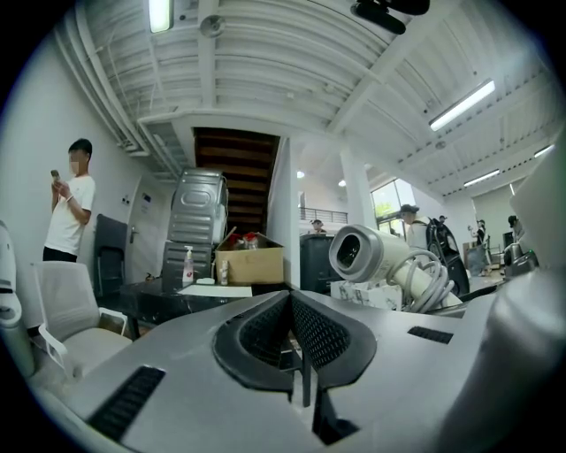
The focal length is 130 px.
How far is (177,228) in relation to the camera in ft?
3.663

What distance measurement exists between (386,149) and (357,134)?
0.778 m

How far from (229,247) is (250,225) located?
1759 millimetres

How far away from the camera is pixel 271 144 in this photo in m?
1.865

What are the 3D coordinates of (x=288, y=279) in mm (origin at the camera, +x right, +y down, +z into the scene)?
(18, 571, 1377)

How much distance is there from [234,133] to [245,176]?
0.728 m

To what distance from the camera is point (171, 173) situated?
7.137 ft

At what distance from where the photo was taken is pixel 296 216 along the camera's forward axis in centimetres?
148.5

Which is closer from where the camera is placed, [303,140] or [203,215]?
[203,215]

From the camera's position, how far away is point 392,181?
4.744m

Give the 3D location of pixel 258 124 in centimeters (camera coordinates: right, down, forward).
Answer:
(-36.5, -130.6, 145.7)

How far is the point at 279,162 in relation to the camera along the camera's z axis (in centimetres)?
213.9

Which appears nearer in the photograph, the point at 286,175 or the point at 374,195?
the point at 286,175

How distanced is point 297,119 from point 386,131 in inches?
59.44

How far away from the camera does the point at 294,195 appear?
153.5cm

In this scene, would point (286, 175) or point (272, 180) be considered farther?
point (272, 180)

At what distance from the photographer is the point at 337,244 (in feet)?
0.532

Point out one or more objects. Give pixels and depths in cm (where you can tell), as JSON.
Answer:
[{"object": "white ribbed ceiling", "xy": [265, 63]}, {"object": "dark wooden staircase", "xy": [234, 164], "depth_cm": 204.7}, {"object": "window", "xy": [389, 201]}, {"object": "cardboard box", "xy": [249, 263], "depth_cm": 102.0}, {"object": "white shirt", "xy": [69, 212]}, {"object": "pump bottle", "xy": [187, 264], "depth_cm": 80.6}]
